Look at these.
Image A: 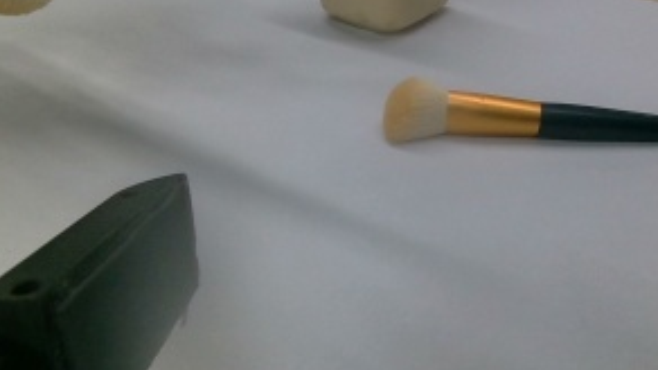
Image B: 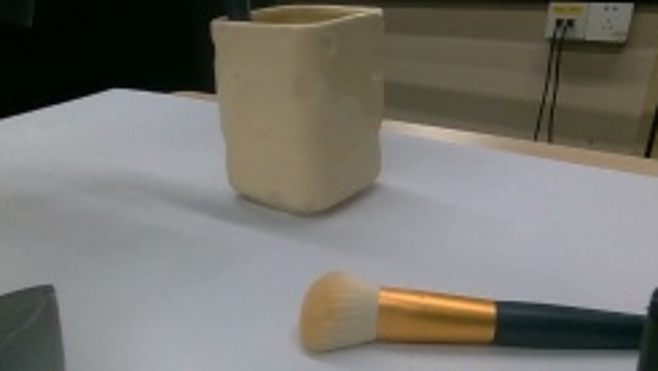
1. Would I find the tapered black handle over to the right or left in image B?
Right.
